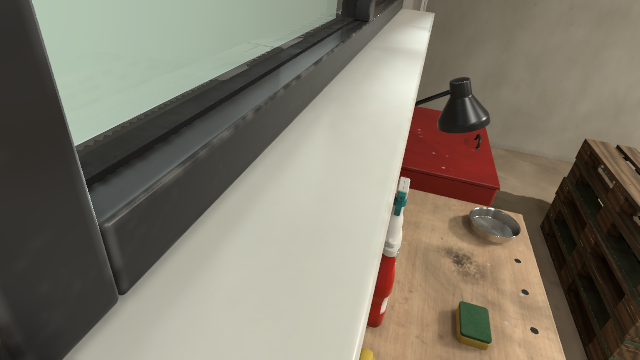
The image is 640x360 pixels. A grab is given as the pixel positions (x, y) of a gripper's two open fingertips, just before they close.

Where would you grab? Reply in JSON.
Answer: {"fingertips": [[452, 326], [492, 347]]}

